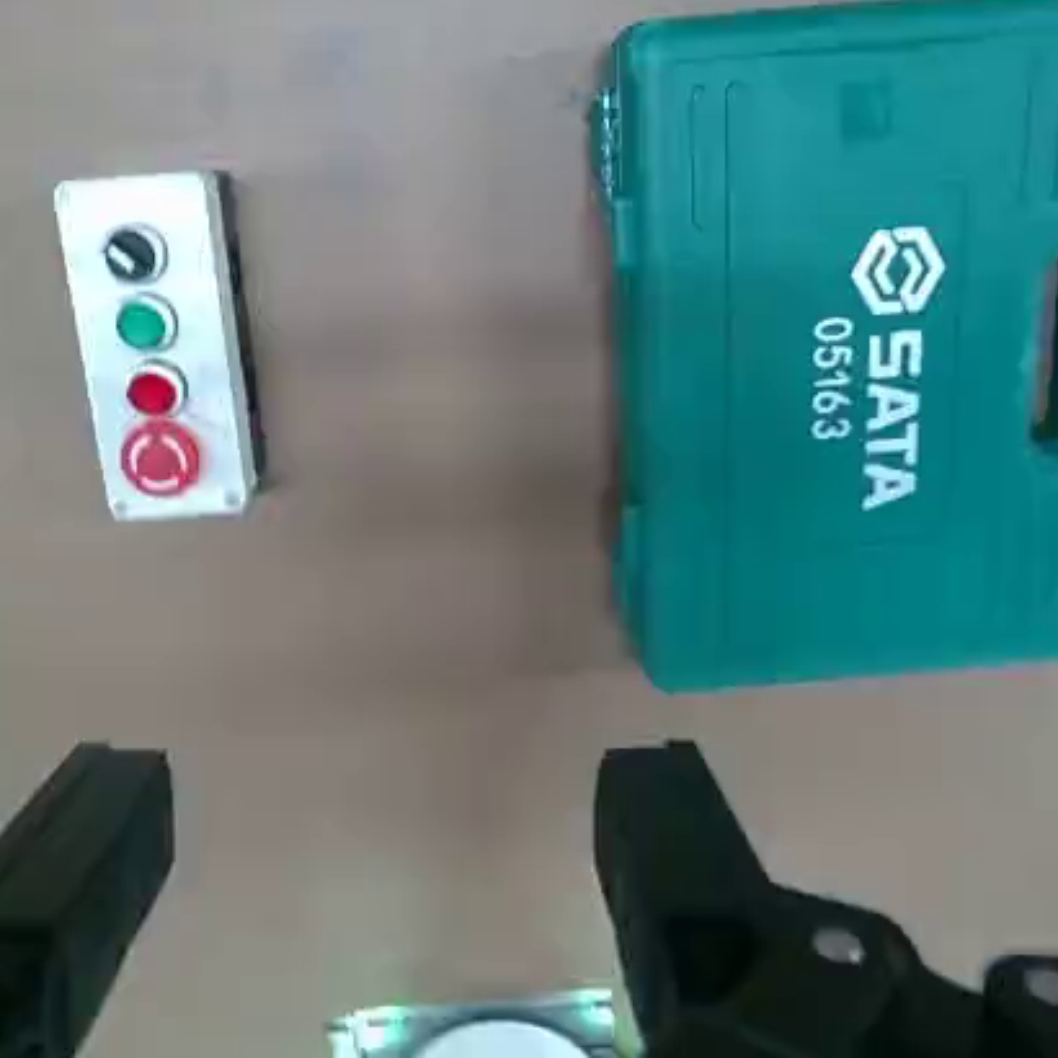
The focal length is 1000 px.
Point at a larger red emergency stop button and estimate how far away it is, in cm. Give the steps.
Pixel: (163, 450)
Endpoints: (159, 419), (159, 496)
Size in pixels = 496 - 419 = 77 px
Actual size ≈ 3.9 cm
Depth = focal length · actual size / size in pixels = 1000 · 3.9 / 77 = 50.6 cm
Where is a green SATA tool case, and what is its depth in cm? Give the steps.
Pixel: (878, 205)
Endpoints: (876, 4), (910, 669)
Size in pixels = √((910 - 876)² + (669 - 4)²) = 666 px
Actual size ≈ 33.8 cm
Depth = focal length · actual size / size in pixels = 1000 · 33.8 / 666 = 50.8 cm
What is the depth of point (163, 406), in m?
0.486
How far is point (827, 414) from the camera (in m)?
0.498
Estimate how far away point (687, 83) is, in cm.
45.3
